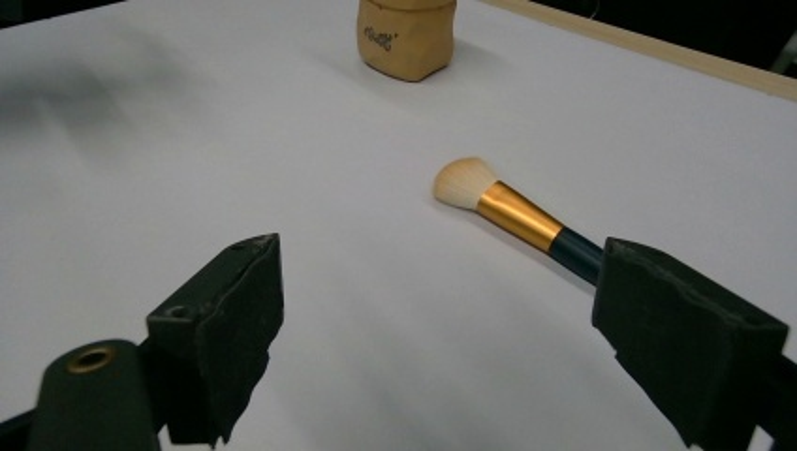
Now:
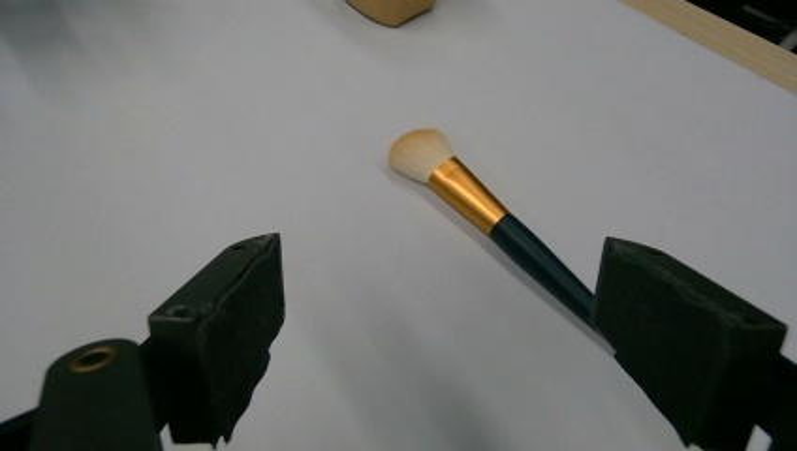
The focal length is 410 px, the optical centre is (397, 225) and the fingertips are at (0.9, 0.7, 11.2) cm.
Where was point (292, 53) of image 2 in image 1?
[322, 109]
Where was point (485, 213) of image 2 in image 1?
[541, 229]
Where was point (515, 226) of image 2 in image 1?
[576, 239]
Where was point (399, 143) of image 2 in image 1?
[443, 172]
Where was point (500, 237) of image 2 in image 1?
[562, 252]
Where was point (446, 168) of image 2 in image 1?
[493, 192]
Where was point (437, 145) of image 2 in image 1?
[481, 171]
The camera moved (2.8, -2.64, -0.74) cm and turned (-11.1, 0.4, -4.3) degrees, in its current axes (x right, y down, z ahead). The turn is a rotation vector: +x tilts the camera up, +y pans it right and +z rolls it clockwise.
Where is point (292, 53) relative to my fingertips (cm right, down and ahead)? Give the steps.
Match in image 1: (322, 109)
Lens distortion: small
Without the rotation = (322, 109) rotated by (11.1, -0.4, 4.3) degrees = (326, 11)
Disparity in y = 11 - 53 = -42 px
Pixels from centre = 11 - 225 = -214 px
Depth = (focal length * move down - pixels from centre * move ahead) / disparity = (410 * (-2.64) - (-214) * (-0.74)) / (-42) = (-1082.4 - 158.36) / (-42) = -1240.76 / (-42) = 29.5 cm
Right of the camera = (x - centre x) * depth / focal length = (292 - 397) * 29.5 / 410 = -7.6 cm
Down from the camera = (y - centre y) * depth / focal length = (53 - 225) * 29.5 / 410 = -12.4 cm
Offset = (right, down, depth) - fingertips = (-7.6, -12.4, 29.5) - (0.9, 0.7, 11.2) = (-8.5, -13.1, 18.3) cm
Would the fingertips close on that exact spot? no
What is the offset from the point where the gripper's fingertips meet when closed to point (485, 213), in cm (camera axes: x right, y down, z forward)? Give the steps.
Match in image 1: (541, 229)
Lens distortion: small
Without the rotation = (541, 229) rotated by (11.1, -0.4, 4.3) degrees = (542, 160)
Disparity in x = 542 - 485 = 57 px
Pixels from centre = 542 - 397 = 145 px
Depth = (focal length * move right - pixels from centre * move ahead) / disparity = (410 * 2.8 - 145 * (-0.74)) / 57 = (1148 - (-107.3)) / 57 = 1255.3 / 57 = 22.0 cm
Right of the camera = (x - centre x) * depth / focal length = (485 - 397) * 22.0 / 410 = 4.7 cm
Down from the camera = (y - centre y) * depth / focal length = (213 - 225) * 22.0 / 410 = -0.6 cm
Offset = (right, down, depth) - fingertips = (4.7, -0.6, 22.0) - (0.9, 0.7, 11.2) = (3.8, -1.3, 10.8) cm
Would the fingertips close on that exact spot? no
